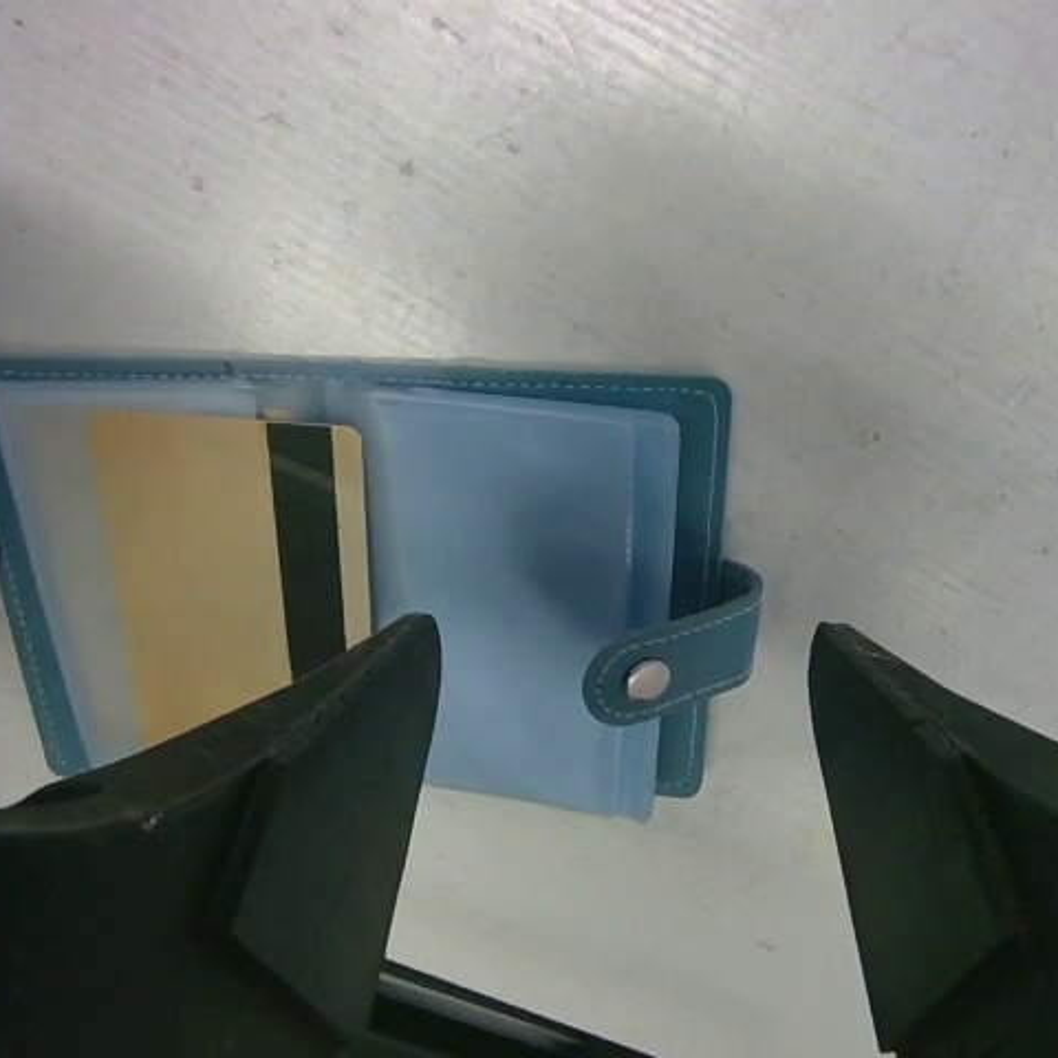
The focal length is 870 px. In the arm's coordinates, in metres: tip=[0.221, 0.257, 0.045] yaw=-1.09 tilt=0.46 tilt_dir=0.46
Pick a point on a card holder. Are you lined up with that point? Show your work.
Card holder: pixel (547, 505)
Going straight down, the gripper lands at: (622, 536)
Offset right in the picture ≈ -0.016 m
Offset up in the picture ≈ 0.006 m
Picture right, in the arm's axes = (cos(yaw), sin(yaw)) = (cos(-1.09), sin(-1.09)) = (0.462, -0.887)
Picture up, in the arm's axes = (-sin(yaw), cos(yaw)) = (0.887, 0.462)
Move = offset right · picture right + offset up · picture up = -0.016 · (0.462, -0.887) + 0.006 · (0.887, 0.462) = (-0.002, 0.017) m
Target = tip + move = (0.221, 0.257) + (-0.002, 0.017) = (0.219, 0.274) m
Length of the move = √((-0.002)² + 0.017²) = 0.017 m
Lined up (within 0.02 m)? 0.017 < 0.02, so yes
